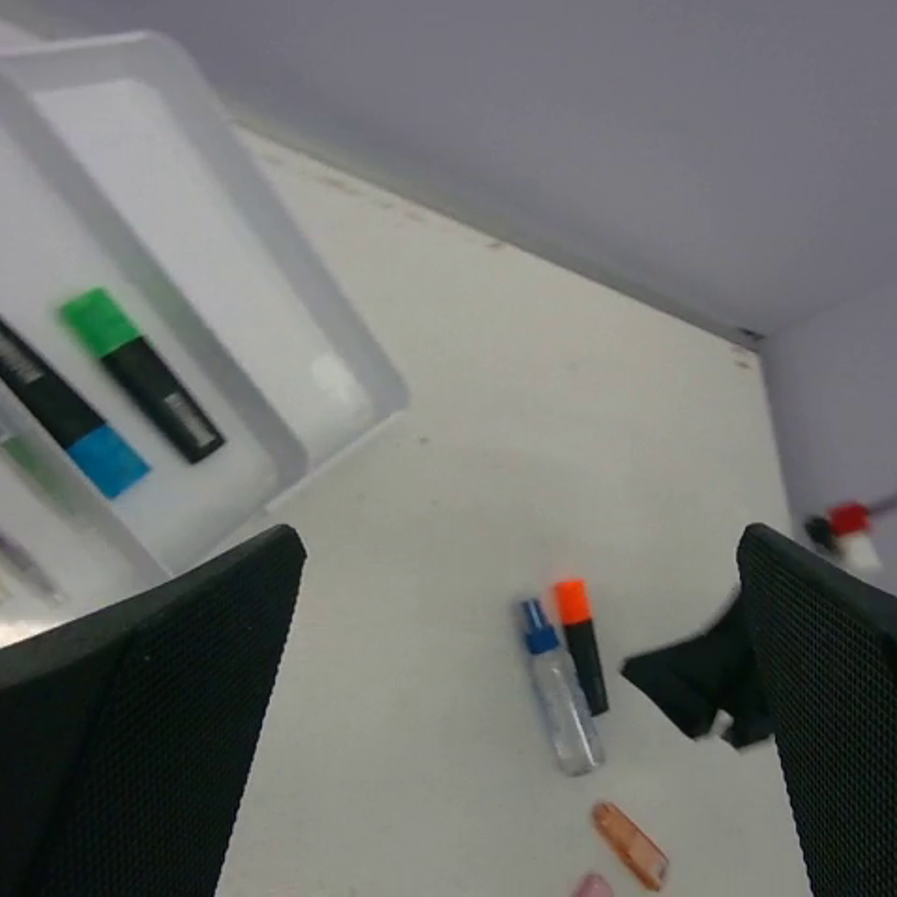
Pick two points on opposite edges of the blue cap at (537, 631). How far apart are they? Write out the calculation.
Real size: about 4.0 cm
Edge pixels: (527, 599), (545, 653)
Size in the image = sqrt((545 - 527)^2 + (653 - 599)^2) = 57 px
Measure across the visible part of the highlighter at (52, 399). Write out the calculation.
Real size: about 2.1 cm
Edge pixels: (34, 416), (68, 386)
Size in the image = sqrt((68 - 34)^2 + (416 - 386)^2) = 45 px
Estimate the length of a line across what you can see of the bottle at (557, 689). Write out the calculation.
Real size: about 13.1 cm
Edge pixels: (528, 599), (585, 772)
Size in the image = sqrt((585 - 528)^2 + (772 - 599)^2) = 182 px
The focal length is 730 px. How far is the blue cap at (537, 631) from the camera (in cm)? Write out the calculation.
Distance from the camera = focal length * real size / size in the image = 730 * 4.0 / 57 = 51.2 cm
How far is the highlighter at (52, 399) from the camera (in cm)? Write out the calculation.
Distance from the camera = focal length * real size / size in the image = 730 * 2.1 / 45 = 34.1 cm
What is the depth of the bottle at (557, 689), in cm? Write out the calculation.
Distance from the camera = focal length * real size / size in the image = 730 * 13.1 / 182 = 52.5 cm
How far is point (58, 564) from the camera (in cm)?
35.1
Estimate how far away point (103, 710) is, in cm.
8.5
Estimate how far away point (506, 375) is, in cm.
61.6
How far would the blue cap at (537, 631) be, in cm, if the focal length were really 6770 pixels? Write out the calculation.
Distance from the camera = focal length * real size / size in the image = 6770 * 4.0 / 57 = 475.1 cm
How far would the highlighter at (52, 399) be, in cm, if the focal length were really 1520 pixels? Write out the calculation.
Distance from the camera = focal length * real size / size in the image = 1520 * 2.1 / 45 = 70.9 cm
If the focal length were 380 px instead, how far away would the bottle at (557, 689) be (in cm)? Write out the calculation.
Distance from the camera = focal length * real size / size in the image = 380 * 13.1 / 182 = 27.4 cm
